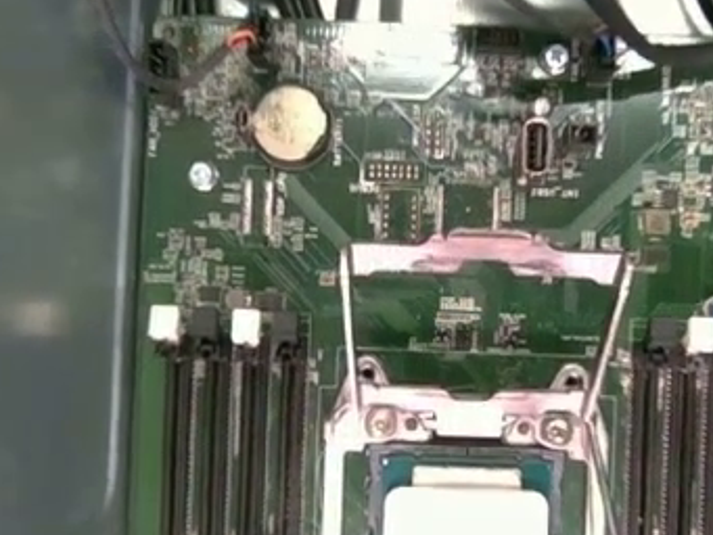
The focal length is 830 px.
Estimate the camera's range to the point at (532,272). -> 22.1 cm or so.
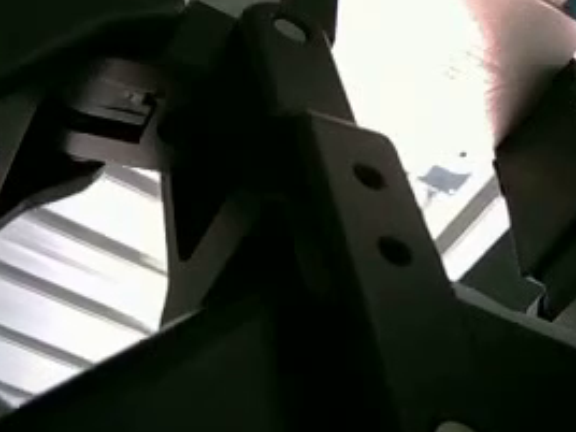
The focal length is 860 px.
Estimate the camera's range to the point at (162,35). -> 10.7 cm or so.
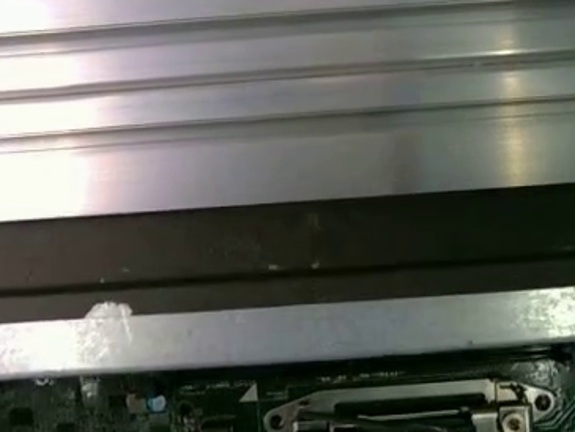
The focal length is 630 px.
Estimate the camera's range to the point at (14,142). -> 24.9 cm or so.
